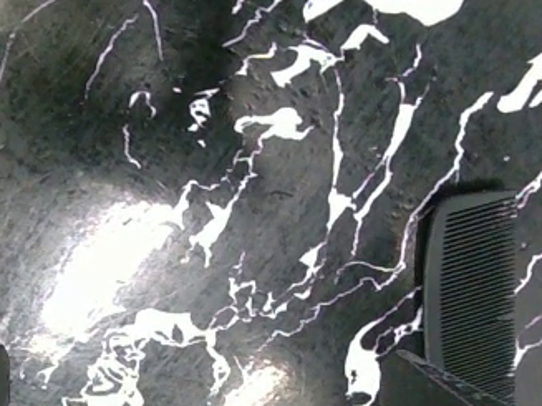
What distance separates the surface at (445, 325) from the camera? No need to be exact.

10 inches.

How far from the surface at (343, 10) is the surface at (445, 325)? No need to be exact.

Close to 5 inches.

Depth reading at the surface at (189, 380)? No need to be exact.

Its depth is about 9 inches.

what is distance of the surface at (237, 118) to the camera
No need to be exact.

About 8 inches from the camera.

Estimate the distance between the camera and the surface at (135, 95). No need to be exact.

Maybe 7 inches.

